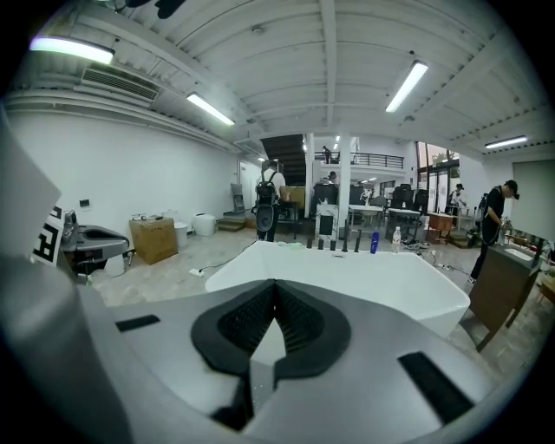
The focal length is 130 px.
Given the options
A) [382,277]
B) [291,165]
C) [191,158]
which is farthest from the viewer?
[291,165]

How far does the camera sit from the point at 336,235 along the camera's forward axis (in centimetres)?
264.3

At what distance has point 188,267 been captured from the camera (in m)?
1.56

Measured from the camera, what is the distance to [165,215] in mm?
2118

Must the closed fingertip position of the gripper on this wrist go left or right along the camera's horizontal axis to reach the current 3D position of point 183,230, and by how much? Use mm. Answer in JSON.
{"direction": "left", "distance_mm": 1789}

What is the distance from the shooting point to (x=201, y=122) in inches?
92.66

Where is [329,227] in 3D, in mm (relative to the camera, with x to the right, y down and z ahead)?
(1061, 182, 2550)

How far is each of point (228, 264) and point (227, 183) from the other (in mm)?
3815

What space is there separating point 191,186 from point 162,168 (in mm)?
814

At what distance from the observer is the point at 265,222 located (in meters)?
2.31

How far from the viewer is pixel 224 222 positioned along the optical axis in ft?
11.73

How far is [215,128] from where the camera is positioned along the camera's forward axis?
107.02 inches

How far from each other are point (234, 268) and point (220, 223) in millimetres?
3078

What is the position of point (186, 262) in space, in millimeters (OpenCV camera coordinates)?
(-1364, 656, 1681)

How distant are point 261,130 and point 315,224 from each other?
264.5cm

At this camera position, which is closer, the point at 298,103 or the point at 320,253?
the point at 320,253

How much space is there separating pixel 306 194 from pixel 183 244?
117.57 inches

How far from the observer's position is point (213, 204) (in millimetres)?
3596

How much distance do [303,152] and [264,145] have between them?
45.45 inches

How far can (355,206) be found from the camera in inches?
103.41

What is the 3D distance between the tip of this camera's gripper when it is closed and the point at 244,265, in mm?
872

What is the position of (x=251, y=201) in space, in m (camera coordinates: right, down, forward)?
(-1.128, -0.722, 5.426)

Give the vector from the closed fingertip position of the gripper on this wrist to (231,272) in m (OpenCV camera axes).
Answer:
(-0.280, 0.286, 0.654)

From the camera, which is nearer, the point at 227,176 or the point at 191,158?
the point at 191,158

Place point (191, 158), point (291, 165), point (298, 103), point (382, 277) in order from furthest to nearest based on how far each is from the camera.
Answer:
point (291, 165) > point (191, 158) > point (298, 103) > point (382, 277)

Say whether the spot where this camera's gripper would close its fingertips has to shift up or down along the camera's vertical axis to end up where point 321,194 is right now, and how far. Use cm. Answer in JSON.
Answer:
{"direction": "up", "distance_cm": 63.7}

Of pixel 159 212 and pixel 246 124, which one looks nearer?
pixel 159 212
